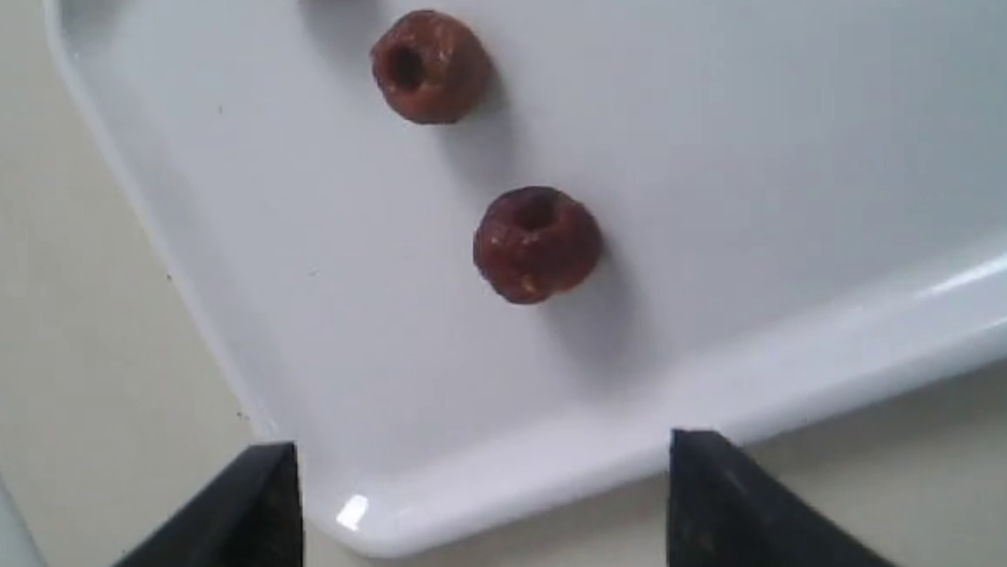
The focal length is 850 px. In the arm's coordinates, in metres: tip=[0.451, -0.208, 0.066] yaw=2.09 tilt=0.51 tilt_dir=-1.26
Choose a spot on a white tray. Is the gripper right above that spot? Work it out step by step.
White tray: pixel (821, 103)
Going straight down, the gripper lands at: (658, 332)
Gap right in the picture: about 0.029 m
Gap up in the picture: about 0.050 m
Picture right, in the arm's axes = (cos(yaw), sin(yaw)) = (cos(2.09), sin(2.09)) = (-0.496, 0.868)
Picture up, in the arm's axes = (-sin(yaw), cos(yaw)) = (-0.868, -0.496)
Move = gap right * picture right + gap up * picture up = 0.029 * (-0.496, 0.868) + 0.050 * (-0.868, -0.496) = (-0.058, 0.000) m
Target = tip + move = (0.451, -0.208) + (-0.058, 0.000) = (0.393, -0.208) m
Distance to move = sqrt((-0.058)^2 + 0.000^2) = 0.058 m
Lined up (within 0.02 m)? 0.058 >= 0.02, so no
